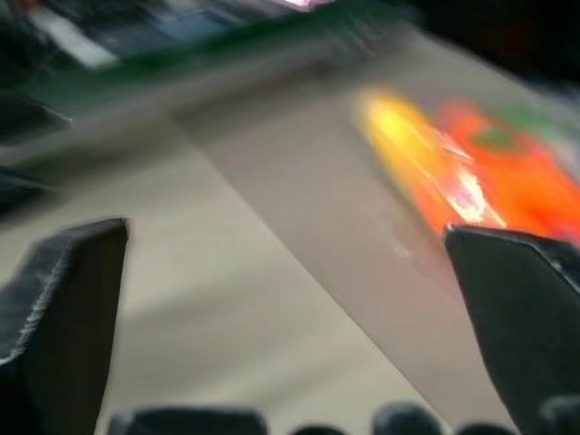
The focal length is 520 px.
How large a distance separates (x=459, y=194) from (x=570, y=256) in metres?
0.29

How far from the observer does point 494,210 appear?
0.35m

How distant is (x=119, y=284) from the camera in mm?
92

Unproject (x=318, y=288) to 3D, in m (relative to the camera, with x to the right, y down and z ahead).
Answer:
(0.020, 0.051, 0.380)

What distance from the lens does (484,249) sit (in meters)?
0.09

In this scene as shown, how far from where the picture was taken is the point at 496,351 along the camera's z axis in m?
0.09

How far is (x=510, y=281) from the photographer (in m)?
0.08

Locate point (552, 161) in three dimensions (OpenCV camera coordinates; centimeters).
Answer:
(19.2, -4.1, 39.1)

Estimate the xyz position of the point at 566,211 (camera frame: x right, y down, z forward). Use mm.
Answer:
(185, -4, 360)

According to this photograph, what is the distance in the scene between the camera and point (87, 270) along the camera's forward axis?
0.08 meters

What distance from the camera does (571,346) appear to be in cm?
7.0

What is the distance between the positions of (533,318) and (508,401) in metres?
0.02

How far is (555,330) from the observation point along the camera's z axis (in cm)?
7.3

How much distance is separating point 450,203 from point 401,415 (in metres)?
0.32

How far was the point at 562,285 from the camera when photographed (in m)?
0.07
